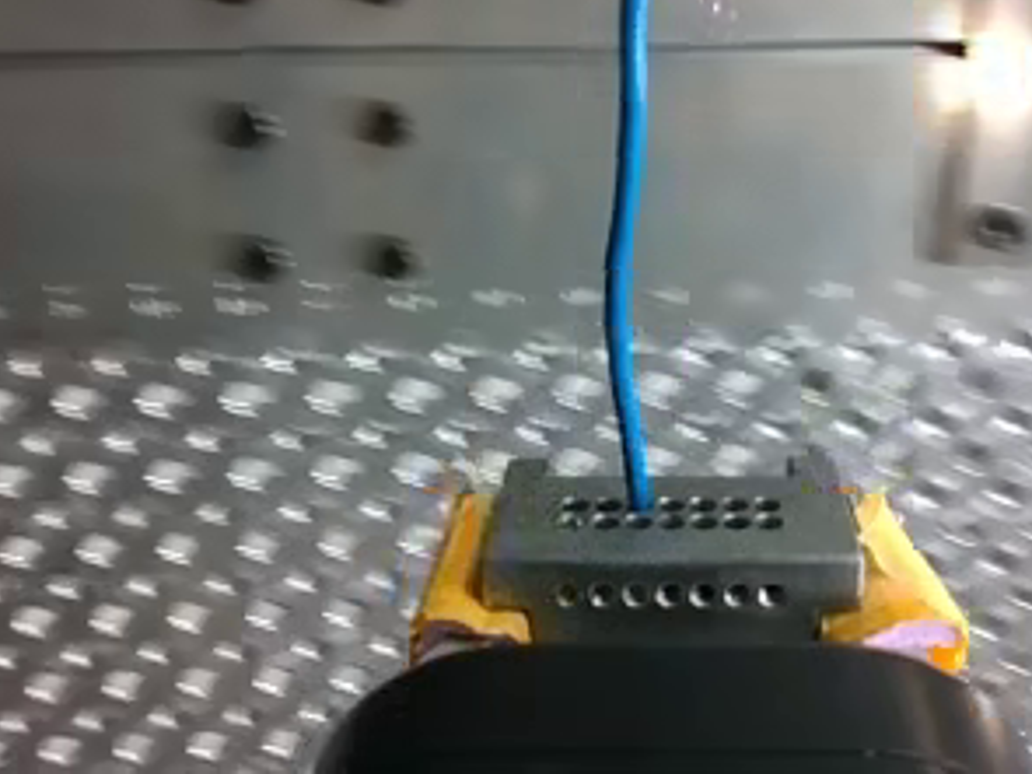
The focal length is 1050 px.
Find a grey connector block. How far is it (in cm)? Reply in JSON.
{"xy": [725, 569], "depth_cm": 11.0}
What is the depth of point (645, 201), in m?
0.243
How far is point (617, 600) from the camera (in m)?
0.112
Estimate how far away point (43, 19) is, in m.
0.227
